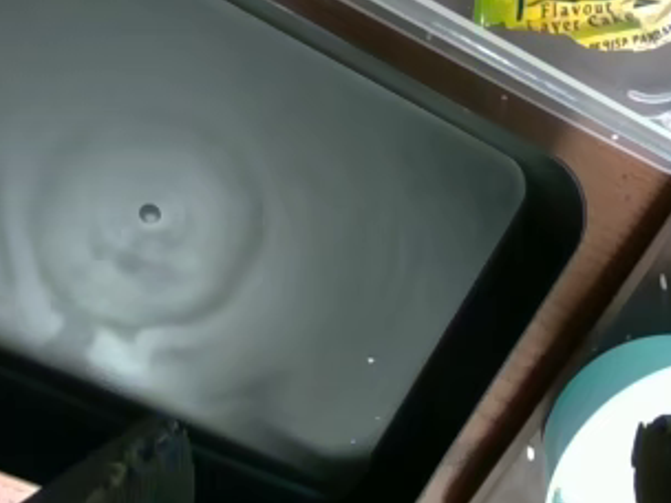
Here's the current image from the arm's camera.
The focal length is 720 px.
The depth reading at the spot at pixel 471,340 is 28.5 centimetres.
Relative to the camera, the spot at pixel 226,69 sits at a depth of 26.0 centimetres.
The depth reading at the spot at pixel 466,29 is 25.1 centimetres.
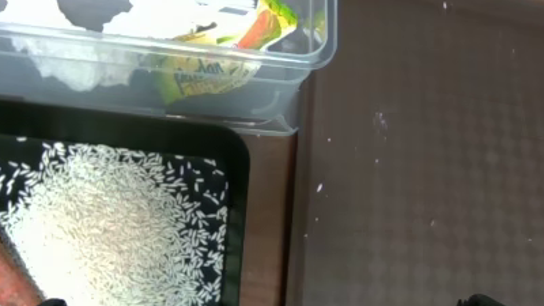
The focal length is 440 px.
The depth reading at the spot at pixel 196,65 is 27.7 centimetres.
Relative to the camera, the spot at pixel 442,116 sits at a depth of 39.6 centimetres.
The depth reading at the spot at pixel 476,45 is 43.6 centimetres.
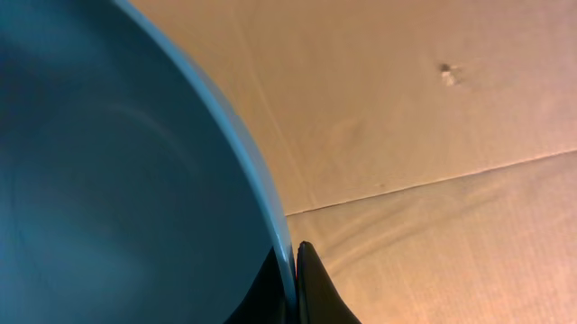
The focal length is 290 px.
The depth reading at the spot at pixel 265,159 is 39.3 centimetres.
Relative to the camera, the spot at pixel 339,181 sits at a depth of 36.8 centimetres.
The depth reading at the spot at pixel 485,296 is 35.3 centimetres.
